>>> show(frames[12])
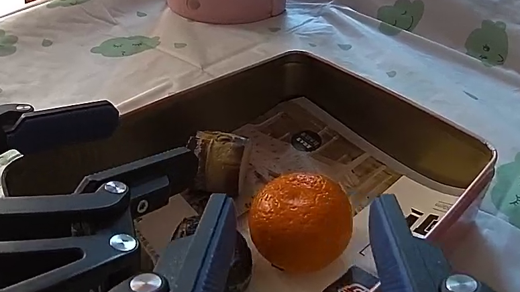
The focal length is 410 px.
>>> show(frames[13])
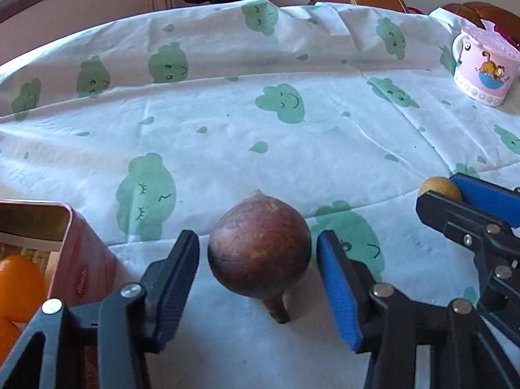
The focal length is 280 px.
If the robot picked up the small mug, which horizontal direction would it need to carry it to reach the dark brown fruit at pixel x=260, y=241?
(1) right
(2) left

2

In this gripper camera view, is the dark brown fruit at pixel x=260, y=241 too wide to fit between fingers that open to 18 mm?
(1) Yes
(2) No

1

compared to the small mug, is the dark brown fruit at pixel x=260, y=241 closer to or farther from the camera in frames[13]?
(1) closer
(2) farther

1

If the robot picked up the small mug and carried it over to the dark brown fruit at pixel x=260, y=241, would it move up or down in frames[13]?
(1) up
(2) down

2

